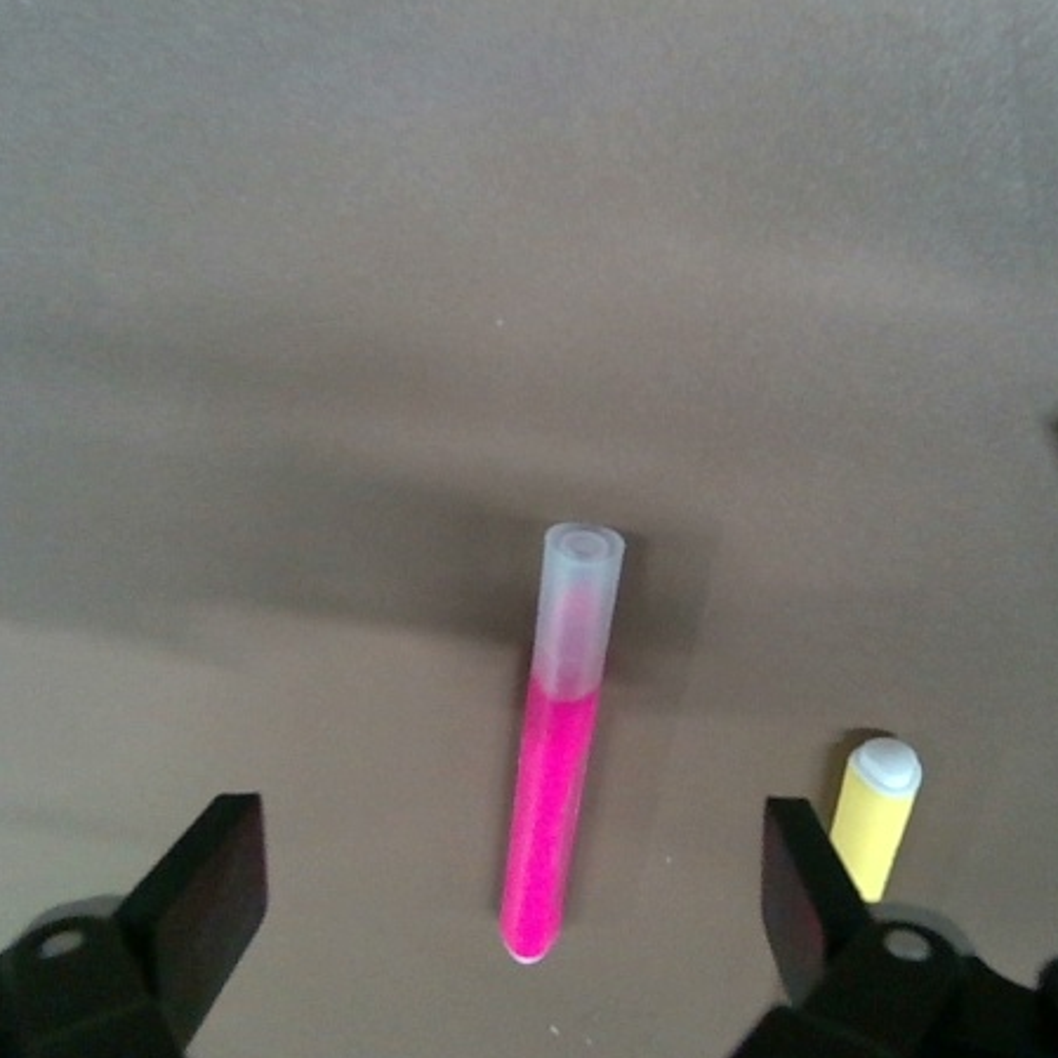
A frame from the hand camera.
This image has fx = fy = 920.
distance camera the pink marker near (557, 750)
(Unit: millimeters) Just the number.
202
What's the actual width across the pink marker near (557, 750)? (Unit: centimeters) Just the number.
1.6
